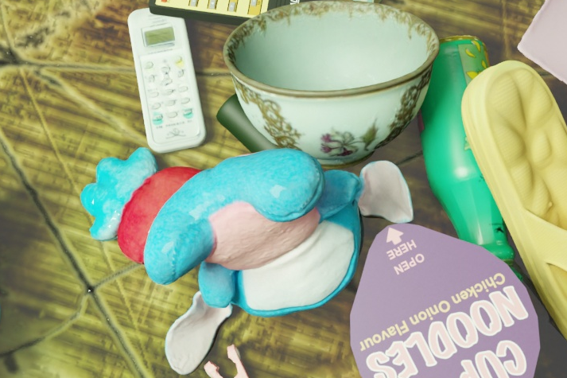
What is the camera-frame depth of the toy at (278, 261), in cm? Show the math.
Opposite edges: (164, 340), (413, 210)
Actual span across the view ~ 19.8 cm
Span in the image = sqrt((413 - 164)**2 + (340 - 210)**2) = 281 px
Focal length ~ 730 px
Depth = focal length * actual span / span in the image = 730 * 19.8 / 281 = 51.4 cm
